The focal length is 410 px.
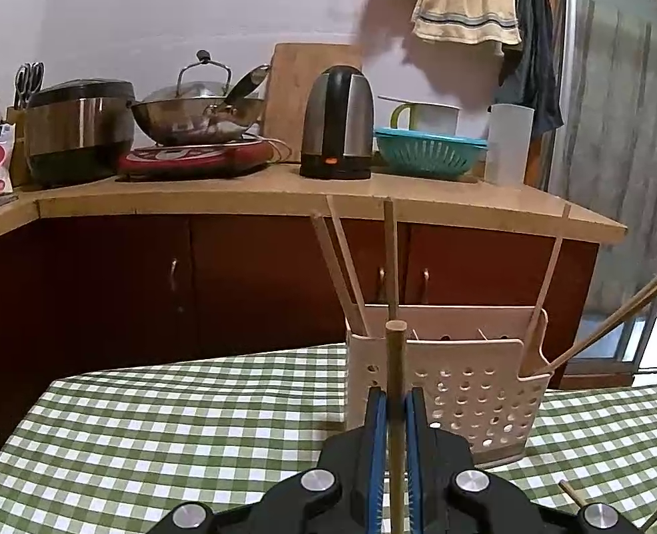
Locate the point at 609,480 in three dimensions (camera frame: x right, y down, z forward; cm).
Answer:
(27.2, 21.1, 29.5)

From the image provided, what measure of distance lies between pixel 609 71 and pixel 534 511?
1784 millimetres

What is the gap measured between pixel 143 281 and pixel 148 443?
0.41m

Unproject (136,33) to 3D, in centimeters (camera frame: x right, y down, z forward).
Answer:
(-64.1, -74.4, 105.7)

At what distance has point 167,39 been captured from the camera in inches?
41.96

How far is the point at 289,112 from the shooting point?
1.08 meters

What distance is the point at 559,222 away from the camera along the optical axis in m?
0.61

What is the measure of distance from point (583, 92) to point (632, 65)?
0.30 m

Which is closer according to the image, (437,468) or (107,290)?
(437,468)

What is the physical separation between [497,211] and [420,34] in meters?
0.67

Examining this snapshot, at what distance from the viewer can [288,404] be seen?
43.5 centimetres

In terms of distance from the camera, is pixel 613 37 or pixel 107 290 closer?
pixel 107 290

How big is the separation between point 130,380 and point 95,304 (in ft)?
1.10

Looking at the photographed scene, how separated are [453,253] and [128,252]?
22.53 inches

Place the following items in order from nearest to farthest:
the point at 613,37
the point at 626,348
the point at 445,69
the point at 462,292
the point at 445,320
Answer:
the point at 445,320
the point at 462,292
the point at 445,69
the point at 613,37
the point at 626,348

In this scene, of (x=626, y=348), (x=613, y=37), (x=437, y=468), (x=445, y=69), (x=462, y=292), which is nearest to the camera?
(x=437, y=468)

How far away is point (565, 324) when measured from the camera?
695 mm

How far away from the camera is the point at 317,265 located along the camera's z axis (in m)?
0.68

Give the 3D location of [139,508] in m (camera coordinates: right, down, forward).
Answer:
(-0.172, 0.198, 0.280)

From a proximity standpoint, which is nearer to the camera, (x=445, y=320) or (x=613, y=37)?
(x=445, y=320)

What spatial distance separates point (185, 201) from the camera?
0.64 metres

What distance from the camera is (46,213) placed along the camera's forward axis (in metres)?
0.66

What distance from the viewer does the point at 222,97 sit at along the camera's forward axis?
0.73m
